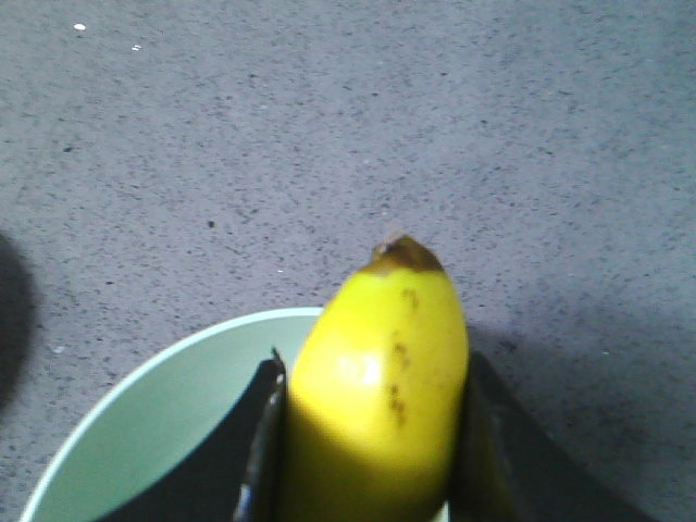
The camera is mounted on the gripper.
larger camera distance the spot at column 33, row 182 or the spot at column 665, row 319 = the spot at column 33, row 182
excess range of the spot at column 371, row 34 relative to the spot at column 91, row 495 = 182 mm
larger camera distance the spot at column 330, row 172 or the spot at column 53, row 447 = the spot at column 330, row 172
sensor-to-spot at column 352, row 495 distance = 86 mm
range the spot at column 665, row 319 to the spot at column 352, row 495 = 258 mm
